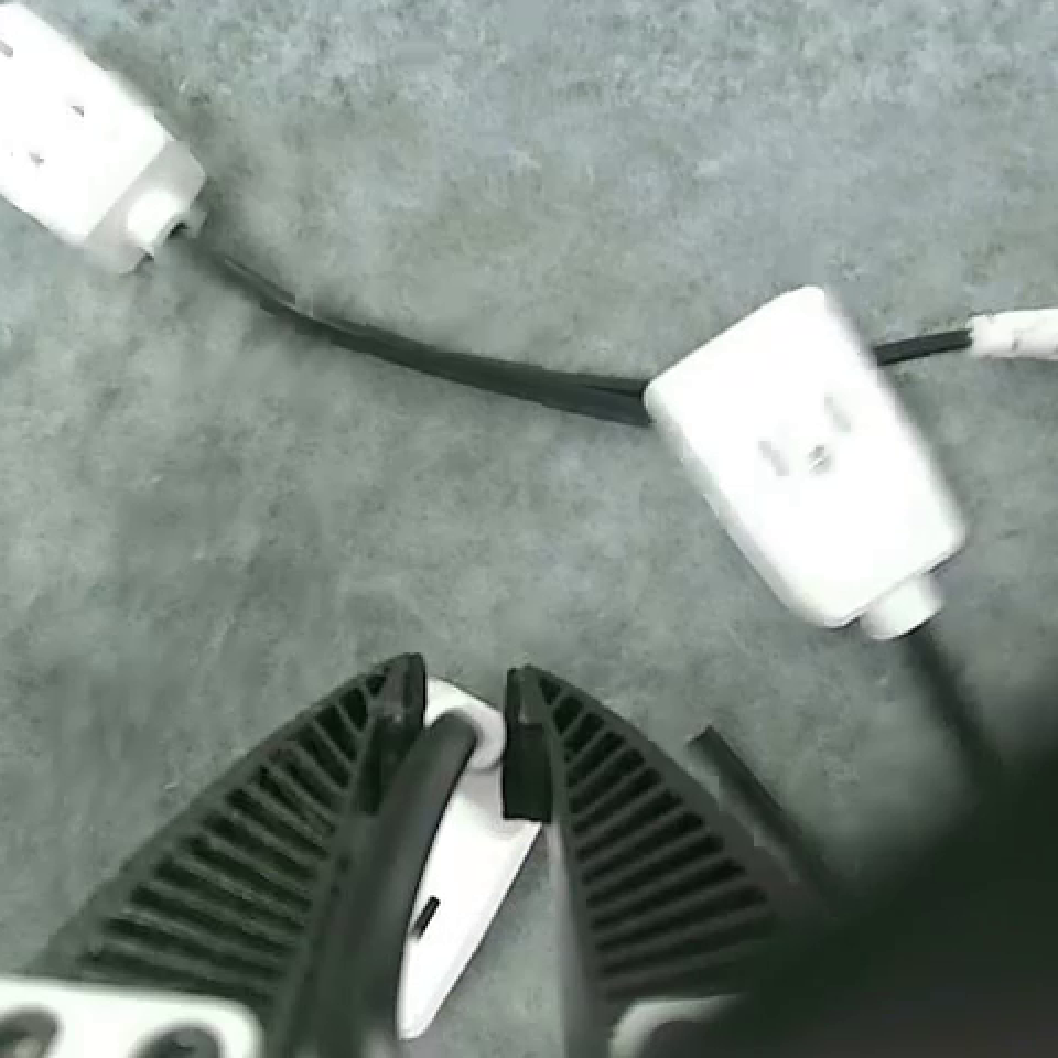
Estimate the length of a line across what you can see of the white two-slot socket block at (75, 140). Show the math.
Actual span ≈ 3.1 cm
Edges: (20, 208), (125, 81)
Span in pixels = √((125 − 20)² + (208 − 81)²) = 165 px
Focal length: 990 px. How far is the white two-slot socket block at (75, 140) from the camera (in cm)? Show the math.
Distance = focal length × actual span / span in pixels = 990 × 3.1 / 165 = 18.6 cm
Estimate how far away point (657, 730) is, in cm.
17.3
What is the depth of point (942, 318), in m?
0.185
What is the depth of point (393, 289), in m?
0.195
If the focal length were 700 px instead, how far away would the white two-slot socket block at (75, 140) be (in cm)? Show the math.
Distance = focal length × actual span / span in pixels = 700 × 3.1 / 165 = 13.2 cm
